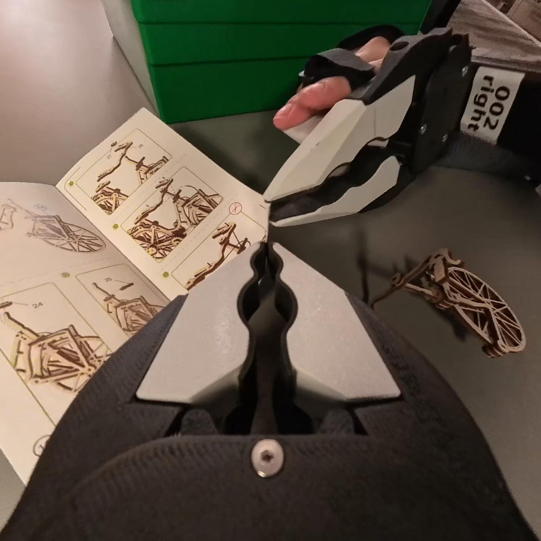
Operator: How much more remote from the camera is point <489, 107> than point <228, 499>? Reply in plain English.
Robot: Around 12.8 cm, I think.
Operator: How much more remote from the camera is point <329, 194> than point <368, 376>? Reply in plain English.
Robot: Around 8.7 cm, I think.
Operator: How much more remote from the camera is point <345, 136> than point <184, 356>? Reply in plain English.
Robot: Around 6.0 cm, I think.
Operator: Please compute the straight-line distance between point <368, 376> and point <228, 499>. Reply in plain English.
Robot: My estimate is 4.1 cm.
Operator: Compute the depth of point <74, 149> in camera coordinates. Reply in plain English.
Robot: 21.8 cm.
